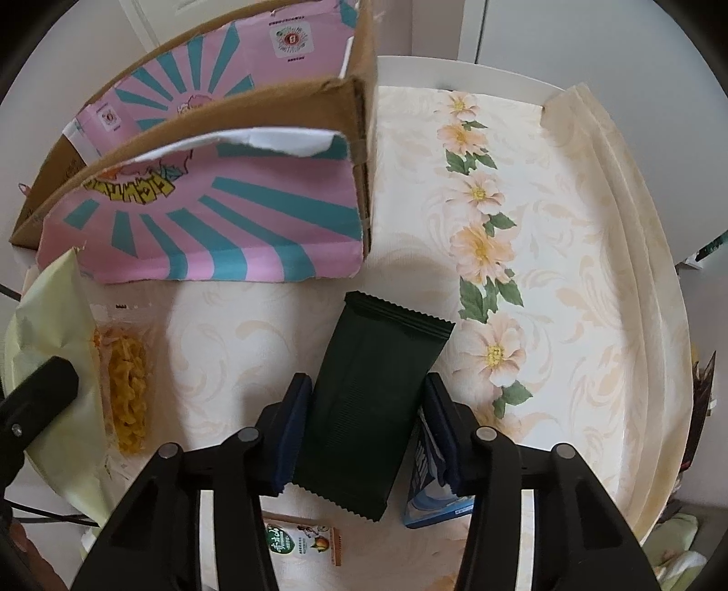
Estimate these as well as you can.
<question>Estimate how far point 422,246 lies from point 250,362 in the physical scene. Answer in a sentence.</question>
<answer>Measured point to point, point 250,362 and point 422,246 are 4.2 inches apart.</answer>
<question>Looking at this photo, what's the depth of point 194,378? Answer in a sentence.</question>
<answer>Point 194,378 has a depth from the camera of 5.1 inches.</answer>
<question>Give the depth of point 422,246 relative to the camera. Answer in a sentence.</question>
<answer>The distance from the camera to point 422,246 comes out to 5.6 inches.</answer>
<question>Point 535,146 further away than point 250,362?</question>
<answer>Yes.</answer>
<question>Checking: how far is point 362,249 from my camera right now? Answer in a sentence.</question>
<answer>The distance between the lens and point 362,249 is 4.8 inches.</answer>
